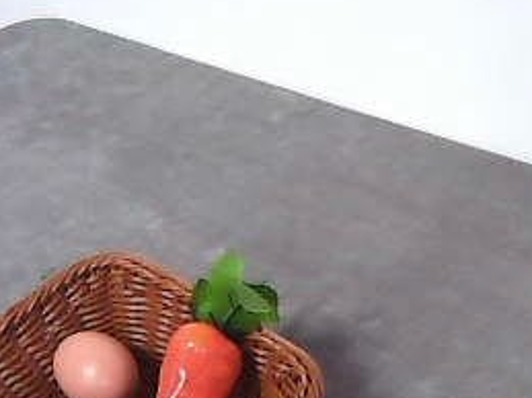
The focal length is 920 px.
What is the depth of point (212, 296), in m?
0.495
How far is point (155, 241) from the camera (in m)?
0.683
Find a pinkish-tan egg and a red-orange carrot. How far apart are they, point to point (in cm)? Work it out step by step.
Pinkish-tan egg: pixel (95, 370), depth ~ 52.7 cm
Red-orange carrot: pixel (200, 366), depth ~ 48.3 cm
Difference across the image ~ 6.5 cm
Depth difference = 52.7 - 48.3 = 4.4 cm
Straight-line distance = sqrt(difference across the image**2 + depth difference**2) = sqrt(6.5**2 + 4.4**2) = 7.8 cm
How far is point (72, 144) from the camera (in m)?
0.788
